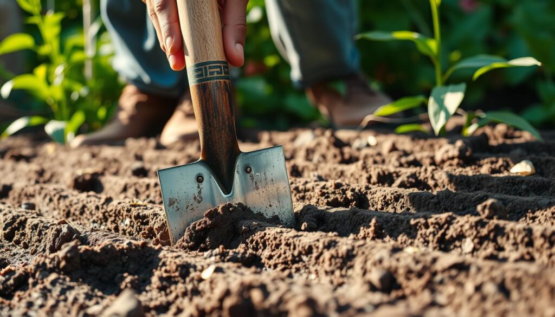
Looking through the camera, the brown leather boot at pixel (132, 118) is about 143.8 centimeters away.
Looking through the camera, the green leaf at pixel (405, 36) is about 107.1 centimeters away.
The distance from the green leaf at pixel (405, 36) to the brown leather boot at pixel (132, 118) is 57.0 centimeters.
